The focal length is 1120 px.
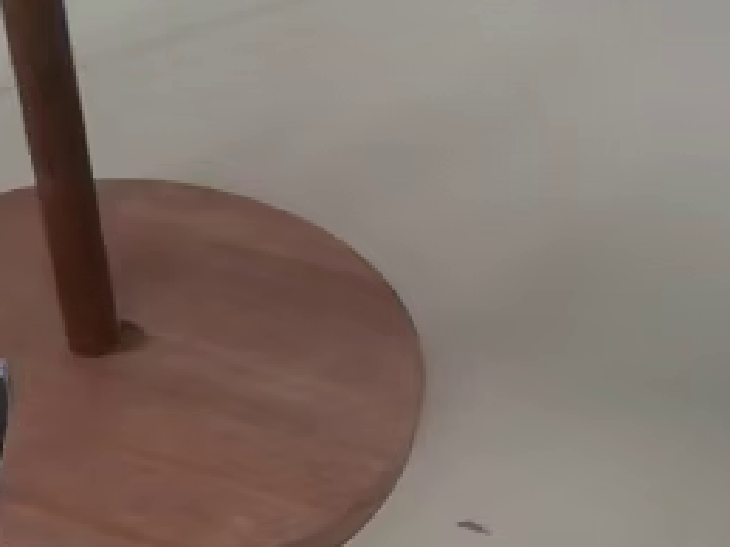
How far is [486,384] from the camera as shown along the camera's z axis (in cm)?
27.8

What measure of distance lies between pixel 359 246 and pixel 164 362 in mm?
85

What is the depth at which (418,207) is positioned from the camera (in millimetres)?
344

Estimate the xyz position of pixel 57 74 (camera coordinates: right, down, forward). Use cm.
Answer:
(-6.0, -3.9, 21.6)

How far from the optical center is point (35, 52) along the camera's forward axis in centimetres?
21.0

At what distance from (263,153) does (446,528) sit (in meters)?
0.16

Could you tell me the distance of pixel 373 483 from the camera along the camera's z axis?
0.23m

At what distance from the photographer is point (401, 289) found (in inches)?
12.09

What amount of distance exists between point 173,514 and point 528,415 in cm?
9.4

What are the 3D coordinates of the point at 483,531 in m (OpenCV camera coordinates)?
(0.025, 0.055, 0.237)

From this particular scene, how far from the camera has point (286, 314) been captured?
27.6cm

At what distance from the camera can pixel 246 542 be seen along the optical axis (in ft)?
0.70

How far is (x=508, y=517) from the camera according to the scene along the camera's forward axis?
0.24 meters

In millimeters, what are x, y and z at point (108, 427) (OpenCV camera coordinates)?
(-55, 33, 235)

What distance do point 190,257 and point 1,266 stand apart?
48 mm

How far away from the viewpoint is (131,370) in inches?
9.86
